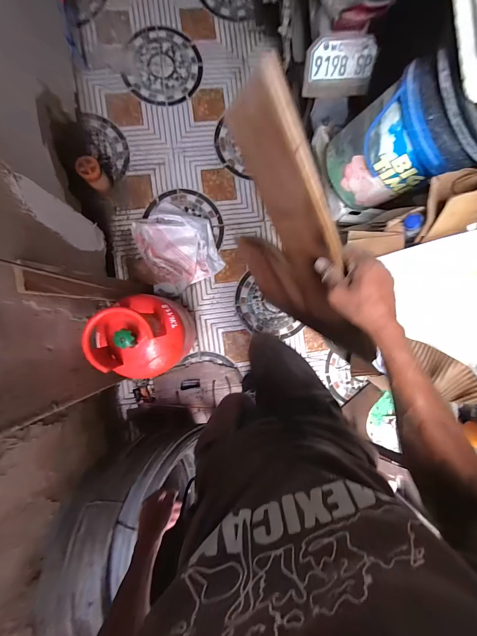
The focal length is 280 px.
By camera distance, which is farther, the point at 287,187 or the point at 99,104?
the point at 99,104

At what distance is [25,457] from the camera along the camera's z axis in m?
0.802

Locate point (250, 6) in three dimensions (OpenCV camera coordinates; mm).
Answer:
(70, -1516, 1374)

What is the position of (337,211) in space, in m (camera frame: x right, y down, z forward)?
(0.325, -0.343, 0.875)

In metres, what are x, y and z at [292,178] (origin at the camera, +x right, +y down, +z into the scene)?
(0.070, -0.175, 0.348)

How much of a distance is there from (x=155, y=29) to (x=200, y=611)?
2.006 meters

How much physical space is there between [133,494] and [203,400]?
0.482m

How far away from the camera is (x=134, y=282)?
141.5 centimetres

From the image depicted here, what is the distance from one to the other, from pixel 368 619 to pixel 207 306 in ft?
3.996

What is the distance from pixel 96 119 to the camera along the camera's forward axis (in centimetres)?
136.1

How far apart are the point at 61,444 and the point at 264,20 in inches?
78.13

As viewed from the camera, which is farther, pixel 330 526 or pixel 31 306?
pixel 31 306

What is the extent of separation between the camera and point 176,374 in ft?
4.360

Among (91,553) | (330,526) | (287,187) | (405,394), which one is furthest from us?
(91,553)

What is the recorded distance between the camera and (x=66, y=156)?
122.1 cm

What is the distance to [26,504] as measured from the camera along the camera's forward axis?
771 millimetres

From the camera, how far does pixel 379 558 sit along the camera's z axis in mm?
230

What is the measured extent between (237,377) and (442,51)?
48.17 inches

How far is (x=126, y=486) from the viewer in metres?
0.886

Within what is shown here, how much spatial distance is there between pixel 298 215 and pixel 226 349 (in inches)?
40.50

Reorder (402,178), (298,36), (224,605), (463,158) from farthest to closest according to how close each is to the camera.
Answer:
(298,36) → (402,178) → (463,158) → (224,605)

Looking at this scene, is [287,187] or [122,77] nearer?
[287,187]

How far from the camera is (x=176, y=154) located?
137.4 centimetres
